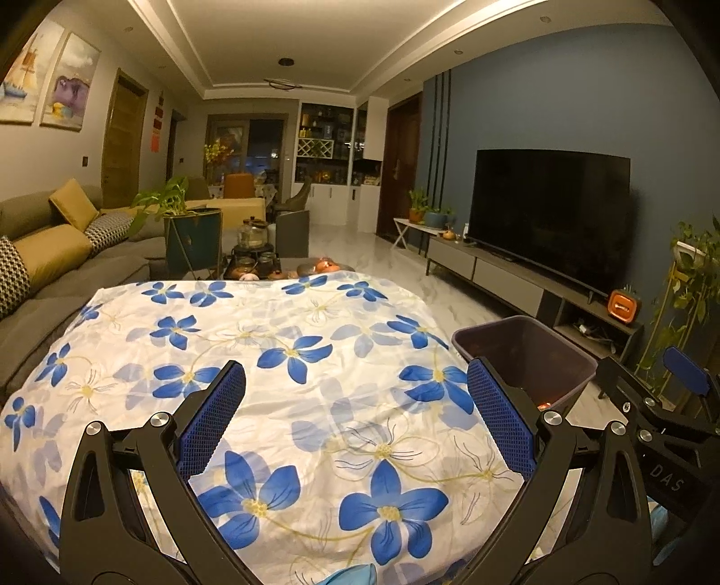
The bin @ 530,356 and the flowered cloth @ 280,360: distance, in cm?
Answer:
They're about 51.1 cm apart.
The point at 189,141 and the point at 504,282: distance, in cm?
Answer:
They're about 521.1 cm apart.
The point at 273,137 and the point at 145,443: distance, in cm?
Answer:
They're about 528.1 cm apart.
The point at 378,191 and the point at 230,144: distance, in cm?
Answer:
They're about 286.1 cm apart.
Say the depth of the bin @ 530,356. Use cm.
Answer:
I'd estimate 50.4 cm.
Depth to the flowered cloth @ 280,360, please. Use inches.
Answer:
That's 13.8 in.
